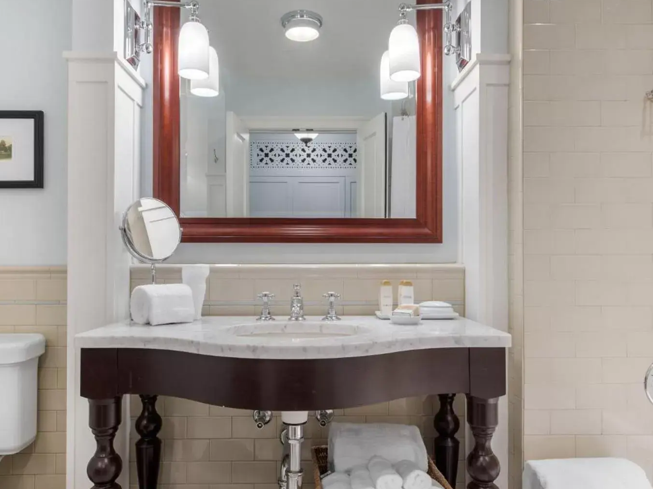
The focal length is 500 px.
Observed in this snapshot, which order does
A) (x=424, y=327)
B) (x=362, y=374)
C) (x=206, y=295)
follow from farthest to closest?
(x=206, y=295)
(x=424, y=327)
(x=362, y=374)

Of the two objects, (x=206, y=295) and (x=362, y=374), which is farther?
(x=206, y=295)

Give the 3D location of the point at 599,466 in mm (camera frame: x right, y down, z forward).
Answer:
(774, 633, 1421)

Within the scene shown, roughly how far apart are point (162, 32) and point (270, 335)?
1.21 meters

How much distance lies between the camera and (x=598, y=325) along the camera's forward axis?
5.09 feet

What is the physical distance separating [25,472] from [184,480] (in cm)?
58

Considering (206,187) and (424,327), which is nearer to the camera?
(424,327)

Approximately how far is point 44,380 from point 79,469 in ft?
1.24

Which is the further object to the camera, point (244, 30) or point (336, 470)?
point (244, 30)

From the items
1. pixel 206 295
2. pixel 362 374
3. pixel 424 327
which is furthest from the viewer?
pixel 206 295

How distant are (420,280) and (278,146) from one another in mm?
709

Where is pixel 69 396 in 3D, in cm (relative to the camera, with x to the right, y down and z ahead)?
(-82, 48, 156)

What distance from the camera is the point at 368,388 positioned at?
3.91 feet

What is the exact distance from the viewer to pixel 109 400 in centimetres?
127

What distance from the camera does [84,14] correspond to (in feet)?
5.23

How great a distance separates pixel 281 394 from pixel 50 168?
1.30 meters

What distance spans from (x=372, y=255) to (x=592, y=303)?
736mm

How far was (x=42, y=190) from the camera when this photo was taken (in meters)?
1.83

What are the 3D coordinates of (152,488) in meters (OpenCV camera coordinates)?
(-0.59, 0.83, 1.66)

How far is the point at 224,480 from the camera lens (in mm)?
1732

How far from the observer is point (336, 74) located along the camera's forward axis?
186cm

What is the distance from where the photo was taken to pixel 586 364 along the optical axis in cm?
154

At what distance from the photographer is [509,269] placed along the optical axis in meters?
1.66
